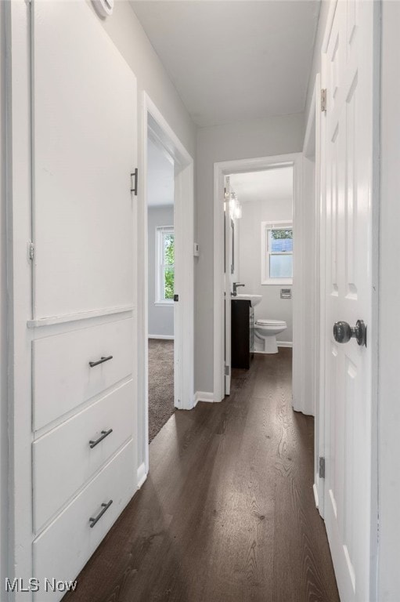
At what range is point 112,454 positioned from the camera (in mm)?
1273

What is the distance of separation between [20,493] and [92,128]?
123cm

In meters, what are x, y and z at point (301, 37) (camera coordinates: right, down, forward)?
(0.60, -1.55, 1.74)

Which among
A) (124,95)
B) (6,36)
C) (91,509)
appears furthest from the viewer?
(124,95)

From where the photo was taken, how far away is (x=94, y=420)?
1.15 m

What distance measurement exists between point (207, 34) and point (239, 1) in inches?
10.2

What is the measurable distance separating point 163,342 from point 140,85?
4.42m

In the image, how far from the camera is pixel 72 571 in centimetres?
101

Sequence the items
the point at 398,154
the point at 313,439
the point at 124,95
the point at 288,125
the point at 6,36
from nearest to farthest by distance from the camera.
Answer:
the point at 398,154
the point at 6,36
the point at 124,95
the point at 313,439
the point at 288,125

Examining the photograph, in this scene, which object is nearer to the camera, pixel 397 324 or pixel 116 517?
pixel 397 324

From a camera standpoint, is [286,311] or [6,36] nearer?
[6,36]

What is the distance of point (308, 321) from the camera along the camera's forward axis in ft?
7.97

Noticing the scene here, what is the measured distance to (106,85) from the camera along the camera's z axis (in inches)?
47.7

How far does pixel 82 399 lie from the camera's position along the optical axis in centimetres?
108

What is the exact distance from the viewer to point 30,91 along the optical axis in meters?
0.83

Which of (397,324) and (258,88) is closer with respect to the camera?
(397,324)

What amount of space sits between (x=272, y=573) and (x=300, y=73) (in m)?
2.74

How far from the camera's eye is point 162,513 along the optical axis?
1345 mm

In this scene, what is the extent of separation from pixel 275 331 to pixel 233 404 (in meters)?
2.04

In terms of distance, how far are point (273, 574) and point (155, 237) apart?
537cm

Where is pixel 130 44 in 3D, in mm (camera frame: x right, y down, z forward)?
(-358, -1318, 1521)

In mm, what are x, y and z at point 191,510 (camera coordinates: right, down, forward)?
(-40, 966, 1365)

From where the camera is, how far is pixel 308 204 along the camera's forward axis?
2398 mm
